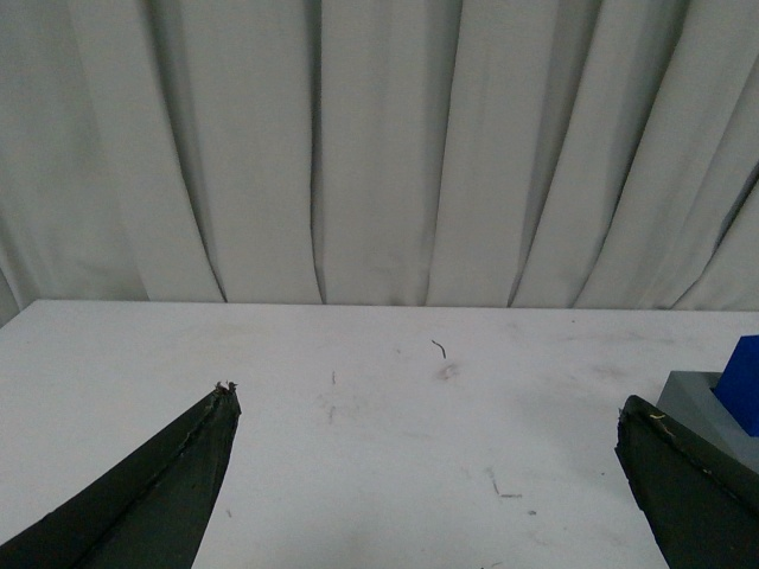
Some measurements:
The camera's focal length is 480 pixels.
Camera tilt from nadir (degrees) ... 60
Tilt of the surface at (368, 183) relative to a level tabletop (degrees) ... 83
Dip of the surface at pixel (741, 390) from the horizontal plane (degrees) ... 89
